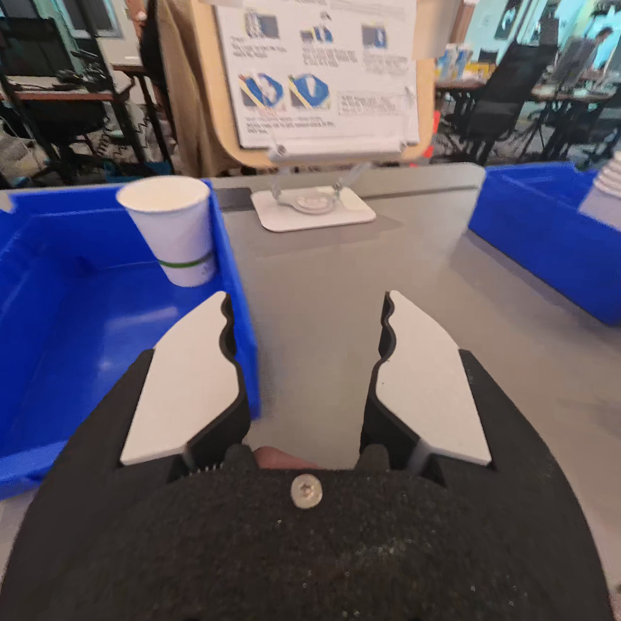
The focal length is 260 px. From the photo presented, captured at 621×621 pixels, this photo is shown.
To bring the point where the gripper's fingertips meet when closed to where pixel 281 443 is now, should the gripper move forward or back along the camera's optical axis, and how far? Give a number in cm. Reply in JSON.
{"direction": "forward", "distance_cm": 7.6}

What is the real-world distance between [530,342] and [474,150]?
12.039ft

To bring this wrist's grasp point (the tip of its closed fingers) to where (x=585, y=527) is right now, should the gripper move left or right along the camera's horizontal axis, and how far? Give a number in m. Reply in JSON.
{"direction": "right", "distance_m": 0.052}

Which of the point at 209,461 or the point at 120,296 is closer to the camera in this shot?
the point at 209,461

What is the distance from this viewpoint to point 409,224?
0.51 m

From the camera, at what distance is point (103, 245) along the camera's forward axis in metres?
0.35

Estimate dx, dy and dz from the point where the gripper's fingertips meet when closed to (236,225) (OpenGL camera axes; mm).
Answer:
(-132, 142, -325)

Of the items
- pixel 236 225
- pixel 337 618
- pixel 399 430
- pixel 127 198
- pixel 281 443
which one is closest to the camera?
pixel 337 618

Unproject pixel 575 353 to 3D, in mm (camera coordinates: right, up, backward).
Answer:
(309, -50, -304)

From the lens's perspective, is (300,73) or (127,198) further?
(300,73)

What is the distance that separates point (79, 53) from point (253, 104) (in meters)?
2.61

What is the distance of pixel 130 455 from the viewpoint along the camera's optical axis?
58mm

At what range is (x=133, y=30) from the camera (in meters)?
3.77

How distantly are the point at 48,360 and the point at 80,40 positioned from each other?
2840 millimetres

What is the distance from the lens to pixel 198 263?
1.062 feet

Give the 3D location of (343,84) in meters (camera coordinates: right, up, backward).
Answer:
(0.045, 0.313, -0.360)

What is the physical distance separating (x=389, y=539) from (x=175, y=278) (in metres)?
0.35

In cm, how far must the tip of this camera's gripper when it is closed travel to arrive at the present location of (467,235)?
47.0

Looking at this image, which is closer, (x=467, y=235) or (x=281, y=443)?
(x=281, y=443)

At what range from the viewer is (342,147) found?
367 mm

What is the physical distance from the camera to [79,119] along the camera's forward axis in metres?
1.78

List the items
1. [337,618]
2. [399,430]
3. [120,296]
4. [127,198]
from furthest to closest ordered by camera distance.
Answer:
[120,296], [127,198], [399,430], [337,618]

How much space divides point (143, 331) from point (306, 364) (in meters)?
0.19

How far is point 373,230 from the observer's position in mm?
483

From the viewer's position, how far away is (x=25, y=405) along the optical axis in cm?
22.8

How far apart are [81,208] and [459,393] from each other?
43.0 centimetres

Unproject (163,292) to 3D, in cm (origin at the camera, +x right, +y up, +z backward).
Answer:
(-19.1, 2.4, -33.7)
